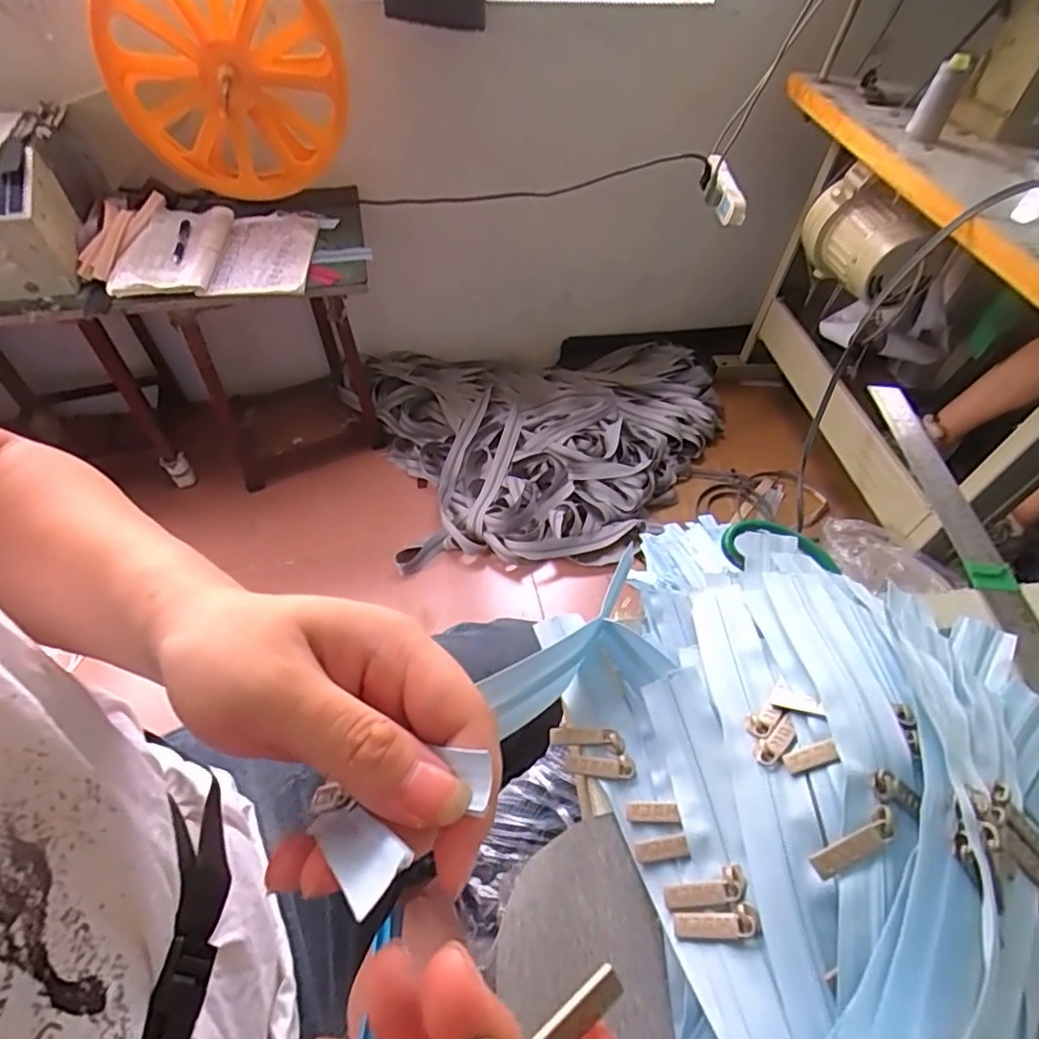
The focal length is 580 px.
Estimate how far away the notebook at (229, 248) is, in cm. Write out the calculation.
Opposite edges: (121, 254), (314, 249)
Physical size ≈ 33.8 cm
Size in the image = √((314 - 121)² + (254 - 249)²) = 193 px
Distance = focal length · physical size / size in the image = 580 · 33.8 / 193 = 101.6 cm
